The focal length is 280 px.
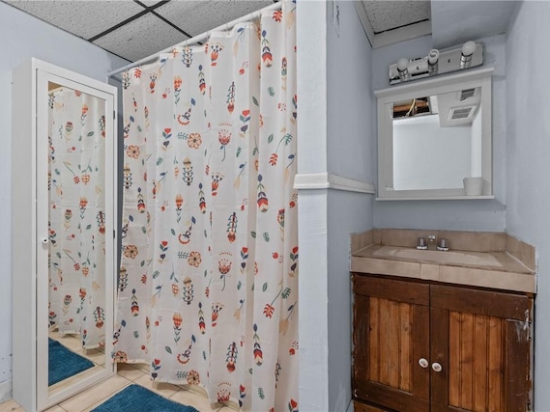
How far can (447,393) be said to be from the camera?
4.10 feet

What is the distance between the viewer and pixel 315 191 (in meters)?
1.16

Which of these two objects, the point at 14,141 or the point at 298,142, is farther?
the point at 14,141

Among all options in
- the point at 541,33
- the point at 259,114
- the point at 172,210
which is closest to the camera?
the point at 541,33

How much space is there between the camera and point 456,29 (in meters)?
1.53

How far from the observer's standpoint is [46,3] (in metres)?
1.69

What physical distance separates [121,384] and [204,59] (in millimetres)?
2179

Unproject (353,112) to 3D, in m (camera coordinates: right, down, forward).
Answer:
(0.43, -0.52, 1.53)

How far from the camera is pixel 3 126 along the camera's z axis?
173cm

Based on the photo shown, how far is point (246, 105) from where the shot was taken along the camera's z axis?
5.08 ft

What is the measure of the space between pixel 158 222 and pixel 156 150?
19.6 inches

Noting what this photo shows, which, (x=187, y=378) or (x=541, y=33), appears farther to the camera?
(x=187, y=378)

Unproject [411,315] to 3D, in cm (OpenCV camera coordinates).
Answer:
(65, 53, 132)

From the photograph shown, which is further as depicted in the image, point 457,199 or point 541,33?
point 457,199

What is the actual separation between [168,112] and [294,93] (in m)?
0.92

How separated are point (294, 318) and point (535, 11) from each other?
1.67 metres

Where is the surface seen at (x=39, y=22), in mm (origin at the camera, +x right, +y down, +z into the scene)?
(-1529, -1193, 1856)

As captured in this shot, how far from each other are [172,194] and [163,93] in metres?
0.69

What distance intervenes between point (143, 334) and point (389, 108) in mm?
2323

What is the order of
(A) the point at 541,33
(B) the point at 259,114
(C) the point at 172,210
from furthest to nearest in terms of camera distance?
(C) the point at 172,210 > (B) the point at 259,114 > (A) the point at 541,33

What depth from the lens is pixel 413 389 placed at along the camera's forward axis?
51.9 inches

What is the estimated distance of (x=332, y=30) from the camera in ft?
3.98

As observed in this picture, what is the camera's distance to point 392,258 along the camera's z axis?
1404 millimetres
